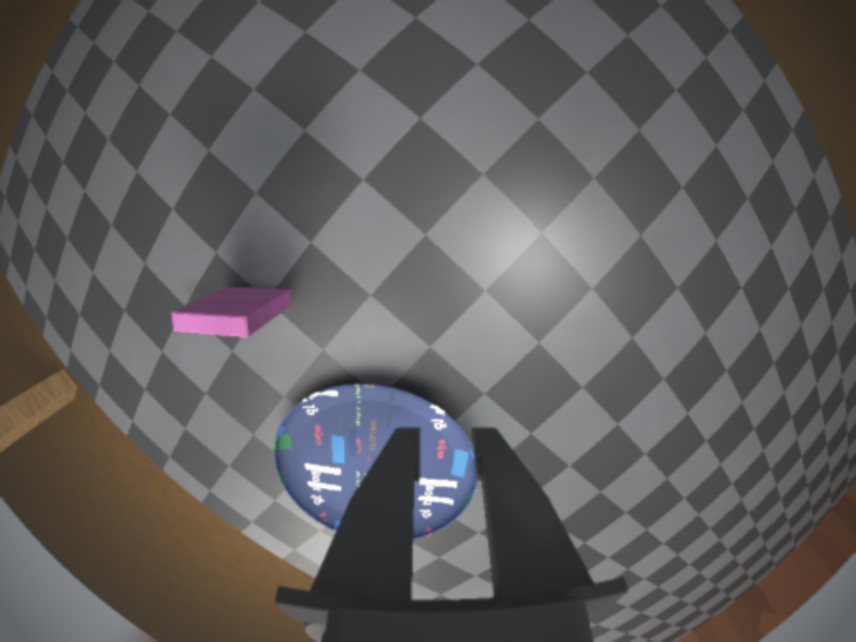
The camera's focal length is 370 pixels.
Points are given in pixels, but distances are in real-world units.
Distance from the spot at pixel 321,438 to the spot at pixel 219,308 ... 0.13 m
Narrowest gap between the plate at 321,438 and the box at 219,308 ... 0.06 m
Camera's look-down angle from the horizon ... 73 deg
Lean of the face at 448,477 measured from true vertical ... 88 deg
